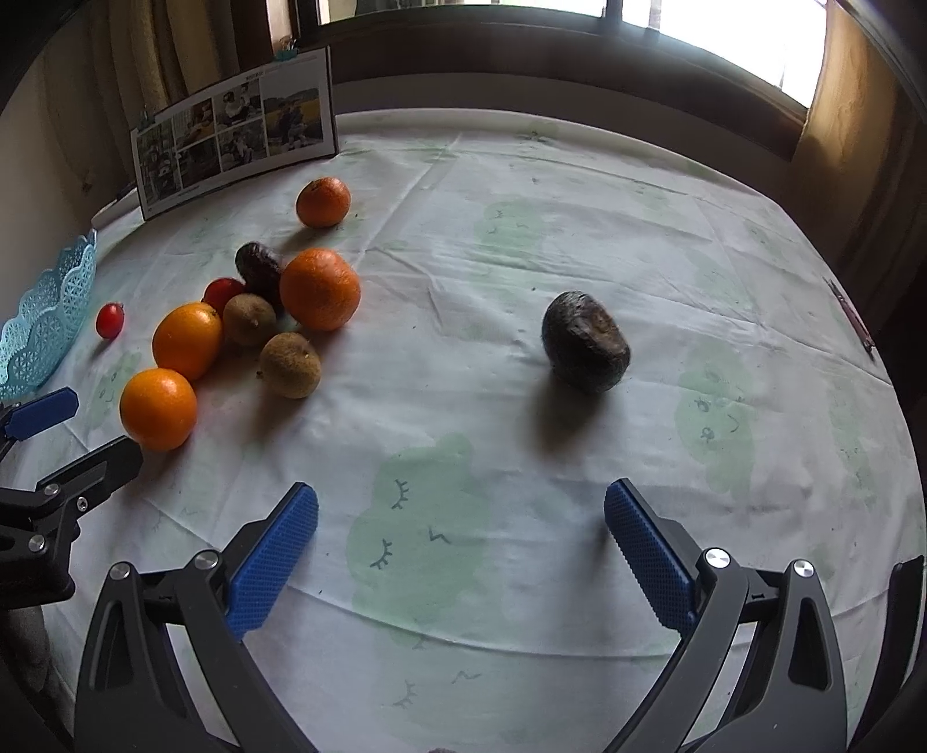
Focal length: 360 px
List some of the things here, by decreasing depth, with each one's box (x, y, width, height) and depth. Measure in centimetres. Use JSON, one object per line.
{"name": "orange fruit", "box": [295, 177, 56, 52], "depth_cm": 20.3}
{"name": "red tomato", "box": [202, 277, 43, 39], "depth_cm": 15.3}
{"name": "dark brown avocado", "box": [235, 242, 48, 73], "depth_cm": 14.9}
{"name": "brown kiwi", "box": [222, 293, 55, 53], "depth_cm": 14.4}
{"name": "orange fruit", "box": [280, 248, 81, 83], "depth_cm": 14.0}
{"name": "orange fruit", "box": [152, 302, 71, 79], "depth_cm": 12.8}
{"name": "brown kiwi", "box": [258, 332, 64, 67], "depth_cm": 12.7}
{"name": "dark brown avocado", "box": [542, 291, 89, 103], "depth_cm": 12.1}

